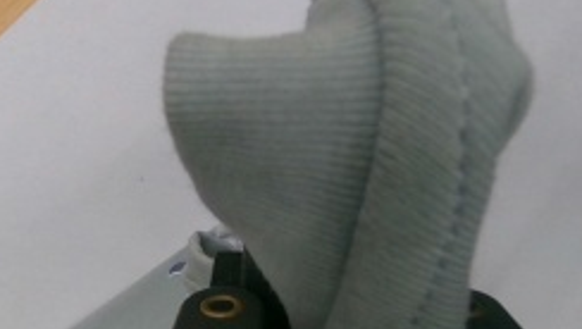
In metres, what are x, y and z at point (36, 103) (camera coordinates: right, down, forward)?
(-0.162, -0.039, 0.322)

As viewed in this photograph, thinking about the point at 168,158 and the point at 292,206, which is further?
the point at 168,158

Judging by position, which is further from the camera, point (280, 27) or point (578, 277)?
point (280, 27)

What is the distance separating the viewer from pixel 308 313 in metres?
0.074

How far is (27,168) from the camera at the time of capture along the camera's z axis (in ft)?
1.009

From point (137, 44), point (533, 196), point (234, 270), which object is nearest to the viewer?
point (234, 270)

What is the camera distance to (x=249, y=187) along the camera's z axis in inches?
2.60

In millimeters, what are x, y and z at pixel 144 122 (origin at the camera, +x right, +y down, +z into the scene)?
(-91, -26, 318)

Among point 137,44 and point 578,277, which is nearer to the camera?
point 578,277

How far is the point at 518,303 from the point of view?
28.1 cm

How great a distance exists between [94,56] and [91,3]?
0.041m

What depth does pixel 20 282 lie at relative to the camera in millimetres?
284

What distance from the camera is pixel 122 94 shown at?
1.066 feet

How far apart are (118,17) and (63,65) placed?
0.158 ft

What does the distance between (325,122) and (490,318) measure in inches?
1.63

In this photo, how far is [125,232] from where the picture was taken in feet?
0.966

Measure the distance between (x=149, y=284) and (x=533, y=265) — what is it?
0.213 m

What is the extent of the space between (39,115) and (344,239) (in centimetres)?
30.6

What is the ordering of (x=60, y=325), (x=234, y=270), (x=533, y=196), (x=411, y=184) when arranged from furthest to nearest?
1. (x=533, y=196)
2. (x=60, y=325)
3. (x=234, y=270)
4. (x=411, y=184)

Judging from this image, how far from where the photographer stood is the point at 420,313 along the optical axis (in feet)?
0.202

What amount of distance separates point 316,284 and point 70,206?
0.874 ft

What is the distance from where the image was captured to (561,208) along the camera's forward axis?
300 mm

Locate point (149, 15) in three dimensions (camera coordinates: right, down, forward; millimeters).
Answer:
(-95, -99, 344)
